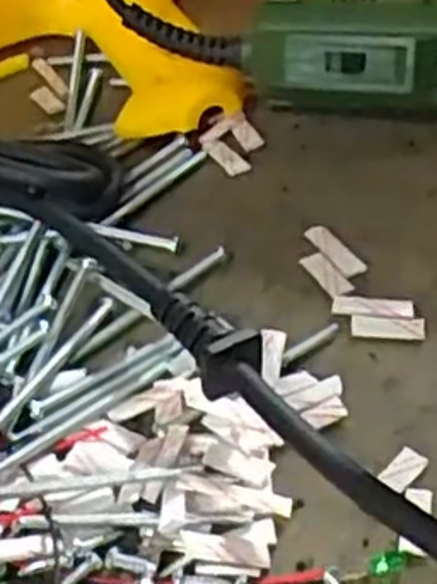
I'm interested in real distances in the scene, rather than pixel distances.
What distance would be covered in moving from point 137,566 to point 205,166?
0.510 ft

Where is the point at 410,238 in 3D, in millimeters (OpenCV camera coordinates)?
(60, -17, 311)

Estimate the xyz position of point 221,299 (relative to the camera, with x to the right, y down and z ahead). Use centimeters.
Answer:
(0.1, 0.2, 30.4)

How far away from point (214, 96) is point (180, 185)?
0.035m

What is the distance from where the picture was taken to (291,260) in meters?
0.313

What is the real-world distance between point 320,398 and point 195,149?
11.8 cm

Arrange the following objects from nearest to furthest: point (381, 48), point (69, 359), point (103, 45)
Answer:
point (69, 359), point (381, 48), point (103, 45)

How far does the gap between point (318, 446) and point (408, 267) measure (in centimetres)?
9.3

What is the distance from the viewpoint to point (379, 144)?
0.349m

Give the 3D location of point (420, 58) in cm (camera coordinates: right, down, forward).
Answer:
(6.5, -7.5, 32.2)

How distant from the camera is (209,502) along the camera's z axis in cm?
24.8

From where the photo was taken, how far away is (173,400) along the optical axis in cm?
27.4

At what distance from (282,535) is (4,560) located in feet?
0.228

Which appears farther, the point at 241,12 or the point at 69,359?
the point at 241,12

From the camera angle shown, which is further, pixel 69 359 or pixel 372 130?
pixel 372 130

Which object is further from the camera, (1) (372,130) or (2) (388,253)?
(1) (372,130)

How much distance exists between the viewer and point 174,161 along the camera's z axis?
344mm

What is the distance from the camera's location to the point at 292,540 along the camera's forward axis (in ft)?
0.801

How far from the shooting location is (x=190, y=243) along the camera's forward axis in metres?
0.323

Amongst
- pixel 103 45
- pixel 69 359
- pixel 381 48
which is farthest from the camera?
pixel 103 45

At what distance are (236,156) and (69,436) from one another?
0.126 m

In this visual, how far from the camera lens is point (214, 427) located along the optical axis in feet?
0.872

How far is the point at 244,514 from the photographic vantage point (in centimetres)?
24.6
